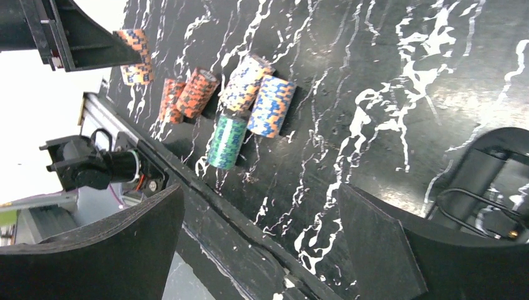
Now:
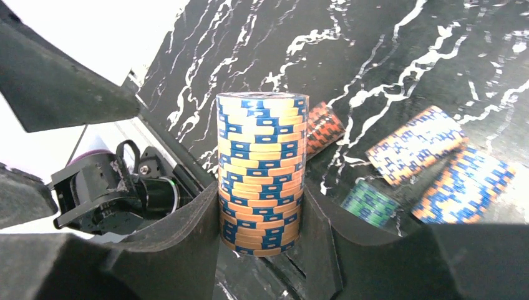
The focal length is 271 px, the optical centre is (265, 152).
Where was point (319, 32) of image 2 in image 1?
[199, 19]
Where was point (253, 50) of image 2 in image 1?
[166, 42]
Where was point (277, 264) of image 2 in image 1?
[203, 190]
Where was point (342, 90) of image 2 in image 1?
[216, 57]
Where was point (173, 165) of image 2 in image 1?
[136, 141]
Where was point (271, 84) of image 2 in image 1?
[179, 64]
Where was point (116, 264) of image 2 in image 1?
on the gripper
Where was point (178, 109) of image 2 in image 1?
[132, 99]
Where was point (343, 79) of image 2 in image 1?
[216, 49]
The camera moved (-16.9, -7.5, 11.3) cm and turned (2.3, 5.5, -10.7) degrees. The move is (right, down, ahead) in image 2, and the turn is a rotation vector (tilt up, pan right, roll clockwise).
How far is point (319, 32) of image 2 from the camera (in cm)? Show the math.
In image 1: (199, 19)
Lens distortion: small
Without the rotation = (199, 19) rotated by (-2.3, -5.5, 10.7) degrees = (198, 17)
Shift in x = 198 - 319 = -121 px
Pixels from centre = 198 - 265 = -67 px
Depth = (focal length * move right - pixels from centre * move ahead) / shift = (271 * (-16.9) - (-67) * 11.3) / (-121) = (-4579.9 - (-757.1)) / (-121) = -3822.8 / (-121) = 31.6 cm
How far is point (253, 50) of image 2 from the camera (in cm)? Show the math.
In image 1: (166, 42)
Lens distortion: small
Without the rotation = (166, 42) rotated by (-2.3, -5.5, 10.7) degrees = (160, 32)
Shift in x = 160 - 253 = -93 px
Pixels from centre = 160 - 265 = -105 px
Depth = (focal length * move right - pixels from centre * move ahead) / shift = (271 * (-16.9) - (-105) * 11.3) / (-93) = (-4579.9 - (-1186.5)) / (-93) = -3393.4 / (-93) = 36.5 cm
